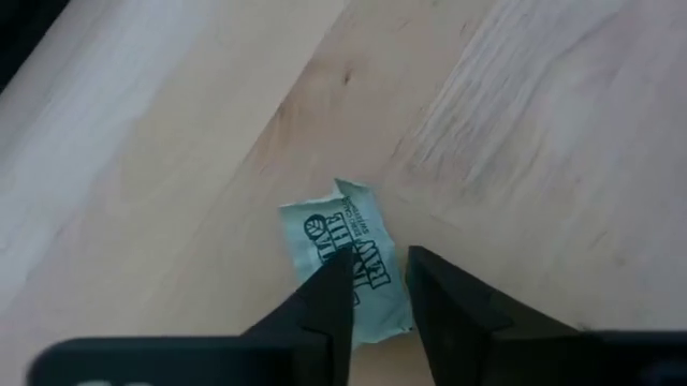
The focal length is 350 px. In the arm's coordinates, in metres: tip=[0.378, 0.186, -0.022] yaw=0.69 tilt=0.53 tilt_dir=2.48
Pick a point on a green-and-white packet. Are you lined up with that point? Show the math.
Green-and-white packet: pixel (333, 223)
Spot straight below the gripper: (378, 257)
Gap right in the picture ≈ -0.011 m
Gap up in the picture ≈ 0.009 m
Picture right, in the arm's axes = (cos(yaw), sin(yaw)) = (cos(0.69), sin(0.69)) = (0.771, 0.637)
Picture up, in the arm's axes = (-sin(yaw), cos(yaw)) = (-0.637, 0.771)
Move = gap right · picture right + gap up · picture up = -0.011 · (0.771, 0.637) + 0.009 · (-0.637, 0.771) = (-0.014, 0.000) m
Target = tip + move = (0.378, 0.186) + (-0.014, 0.000) = (0.364, 0.186) m
Length of the move = √((-0.014)² + 0.000²) = 0.014 m
Lined up (within 0.02 m)? 0.014 < 0.02, so yes
